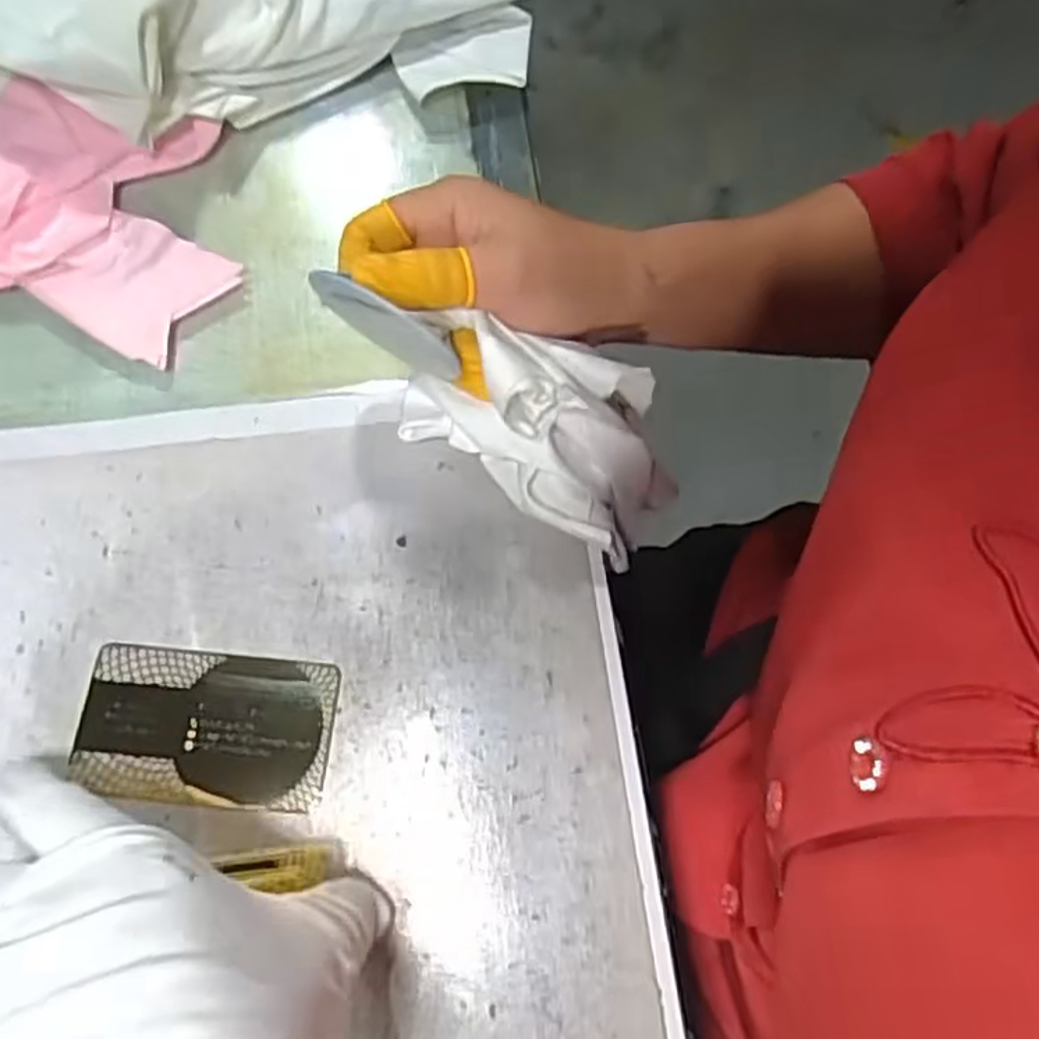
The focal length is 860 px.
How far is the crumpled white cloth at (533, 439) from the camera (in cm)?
32.8
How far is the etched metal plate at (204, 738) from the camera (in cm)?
29.7
